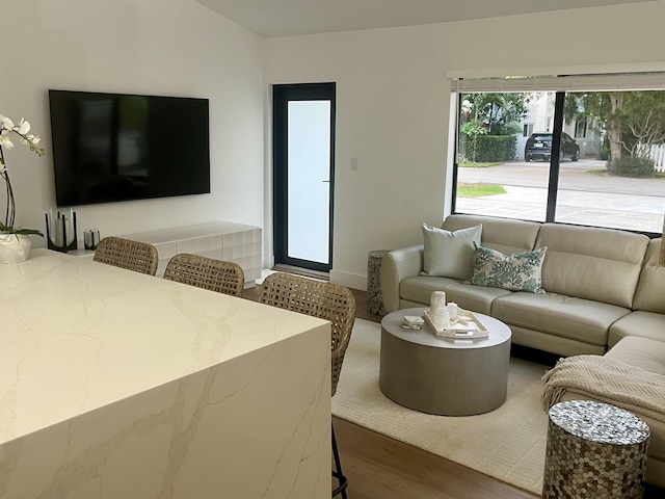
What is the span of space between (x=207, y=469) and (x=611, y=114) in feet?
13.9

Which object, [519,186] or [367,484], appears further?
[519,186]

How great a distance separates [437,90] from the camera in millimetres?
5352

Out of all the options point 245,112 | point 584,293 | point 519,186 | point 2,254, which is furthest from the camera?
point 245,112

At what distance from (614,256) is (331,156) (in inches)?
119

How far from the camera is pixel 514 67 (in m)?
4.90

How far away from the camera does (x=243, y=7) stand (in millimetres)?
5633

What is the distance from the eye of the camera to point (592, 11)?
449 centimetres

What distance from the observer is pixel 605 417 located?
2.51m

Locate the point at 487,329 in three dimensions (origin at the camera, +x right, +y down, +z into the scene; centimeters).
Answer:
(92, 47, 368)

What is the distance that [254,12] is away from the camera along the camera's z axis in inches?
226

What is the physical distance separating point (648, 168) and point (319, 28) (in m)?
3.19

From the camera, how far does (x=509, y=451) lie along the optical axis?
3127 millimetres

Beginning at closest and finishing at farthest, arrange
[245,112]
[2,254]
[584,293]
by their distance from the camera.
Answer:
[2,254], [584,293], [245,112]

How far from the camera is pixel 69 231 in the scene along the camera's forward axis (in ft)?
16.1

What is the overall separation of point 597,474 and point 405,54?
4.09m

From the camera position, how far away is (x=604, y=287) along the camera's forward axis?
4301 millimetres

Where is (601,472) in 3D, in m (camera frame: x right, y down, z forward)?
(1.01, 0.84, 2.34)

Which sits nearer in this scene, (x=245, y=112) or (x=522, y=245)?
(x=522, y=245)

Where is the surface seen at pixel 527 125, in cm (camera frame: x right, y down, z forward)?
(161, -102, 511)

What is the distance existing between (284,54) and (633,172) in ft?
11.7

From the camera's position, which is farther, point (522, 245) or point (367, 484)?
point (522, 245)

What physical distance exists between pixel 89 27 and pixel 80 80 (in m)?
0.43
